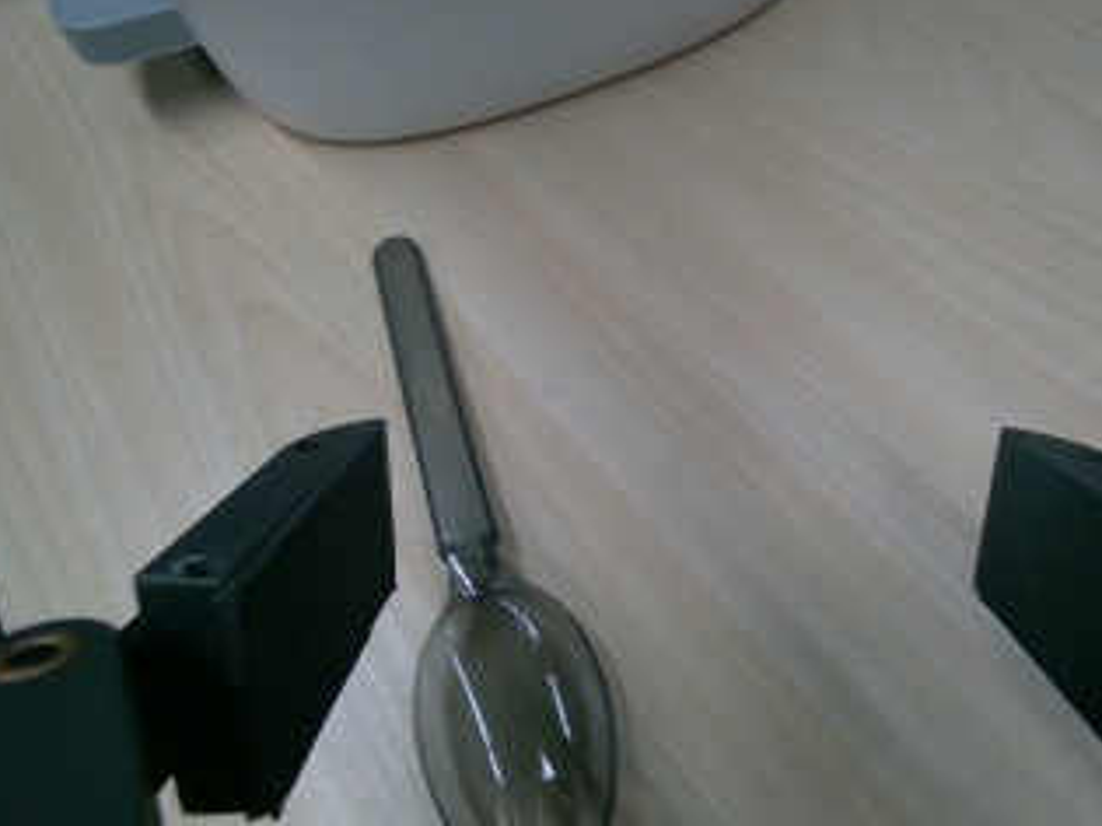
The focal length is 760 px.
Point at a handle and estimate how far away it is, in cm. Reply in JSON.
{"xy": [120, 22], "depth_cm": 18.6}
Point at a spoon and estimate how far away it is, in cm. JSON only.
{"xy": [512, 712], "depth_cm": 11.8}
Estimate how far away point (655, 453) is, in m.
0.148
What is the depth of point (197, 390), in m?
0.164
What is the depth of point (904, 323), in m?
0.157
